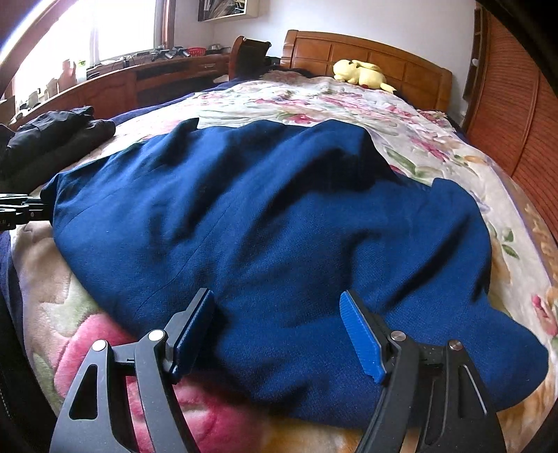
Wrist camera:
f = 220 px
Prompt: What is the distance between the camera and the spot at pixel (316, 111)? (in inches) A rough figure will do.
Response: 22

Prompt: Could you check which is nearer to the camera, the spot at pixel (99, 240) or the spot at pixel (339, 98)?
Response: spot at pixel (99, 240)

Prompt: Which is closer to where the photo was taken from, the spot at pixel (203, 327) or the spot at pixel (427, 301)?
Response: spot at pixel (203, 327)

